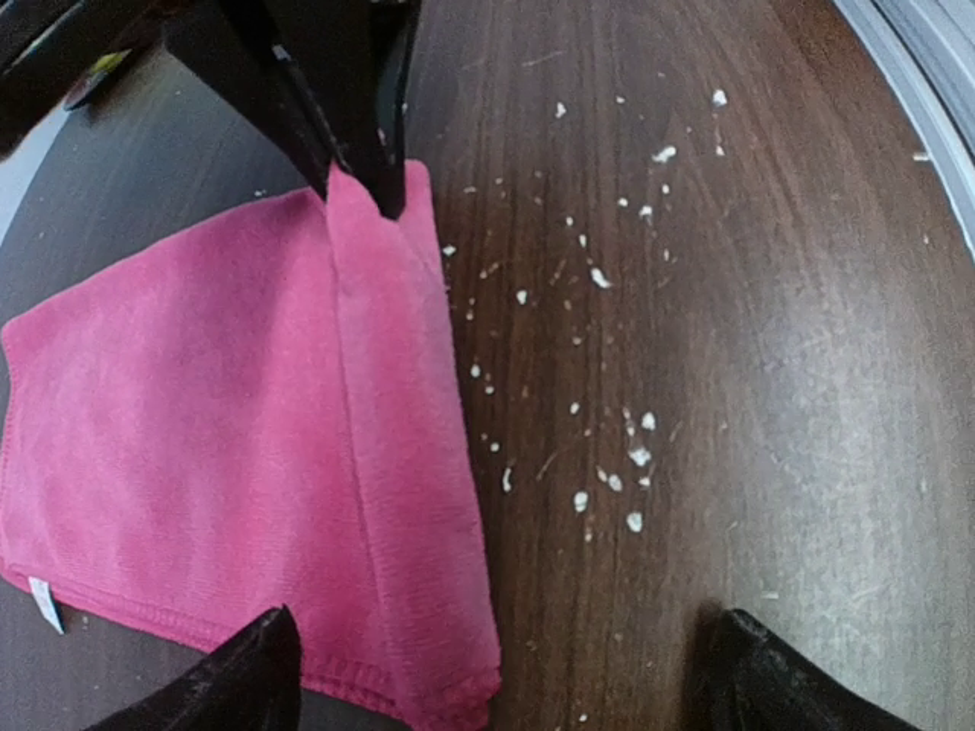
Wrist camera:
Prompt: Which way should I jog the tool to line it up with the pink towel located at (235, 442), left or right?
(A) left (B) right
Response: A

Prompt: To aim the TCP right at the pink towel, is that up or down in the image?
(A) up (B) down
Response: A

Prompt: gripper pushed 30 millimetres where it points... still short of the pink towel?
(A) No (B) Yes
Response: B

